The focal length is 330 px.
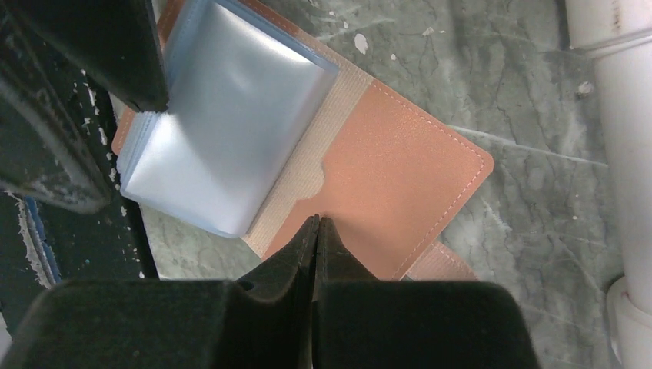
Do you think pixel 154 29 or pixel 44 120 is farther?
pixel 154 29

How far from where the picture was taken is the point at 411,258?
15.5cm

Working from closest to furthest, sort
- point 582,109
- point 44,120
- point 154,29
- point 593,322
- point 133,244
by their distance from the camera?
1. point 44,120
2. point 154,29
3. point 582,109
4. point 593,322
5. point 133,244

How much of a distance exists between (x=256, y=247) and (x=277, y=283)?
10.5 centimetres

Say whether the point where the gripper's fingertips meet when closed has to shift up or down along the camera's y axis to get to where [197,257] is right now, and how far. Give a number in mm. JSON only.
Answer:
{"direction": "down", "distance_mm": 24}

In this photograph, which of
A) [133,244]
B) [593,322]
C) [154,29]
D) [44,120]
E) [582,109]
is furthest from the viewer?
[133,244]

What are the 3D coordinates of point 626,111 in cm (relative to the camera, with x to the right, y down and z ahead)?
(8.1, -2.0, 9.1)

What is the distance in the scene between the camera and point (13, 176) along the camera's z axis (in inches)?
3.20

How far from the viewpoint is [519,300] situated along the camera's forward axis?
0.164 metres

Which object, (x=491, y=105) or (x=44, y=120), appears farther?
(x=491, y=105)

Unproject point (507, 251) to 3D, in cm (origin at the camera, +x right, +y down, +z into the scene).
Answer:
(8.4, 3.3, 15.8)

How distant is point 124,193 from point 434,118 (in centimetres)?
14.2

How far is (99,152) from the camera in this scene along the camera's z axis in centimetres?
18.3

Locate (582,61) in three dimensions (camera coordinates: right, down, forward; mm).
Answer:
(102, -49, 134)

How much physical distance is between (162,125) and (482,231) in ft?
0.498

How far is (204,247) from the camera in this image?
187mm

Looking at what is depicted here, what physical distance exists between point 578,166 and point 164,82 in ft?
0.572

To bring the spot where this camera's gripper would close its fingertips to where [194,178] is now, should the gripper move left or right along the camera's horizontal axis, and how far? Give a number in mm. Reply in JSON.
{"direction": "left", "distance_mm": 56}

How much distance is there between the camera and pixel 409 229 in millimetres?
153

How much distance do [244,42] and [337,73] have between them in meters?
0.040

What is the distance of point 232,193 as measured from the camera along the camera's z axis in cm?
15.3

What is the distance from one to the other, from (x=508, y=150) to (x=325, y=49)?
93 millimetres

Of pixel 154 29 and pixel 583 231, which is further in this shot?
pixel 583 231

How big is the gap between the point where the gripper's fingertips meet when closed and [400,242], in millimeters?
38

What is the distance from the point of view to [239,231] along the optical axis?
0.164 metres

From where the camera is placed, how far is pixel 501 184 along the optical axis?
0.496ft

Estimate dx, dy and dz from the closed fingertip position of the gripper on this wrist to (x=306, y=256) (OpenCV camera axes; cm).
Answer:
(-0.2, 0.3, -5.3)
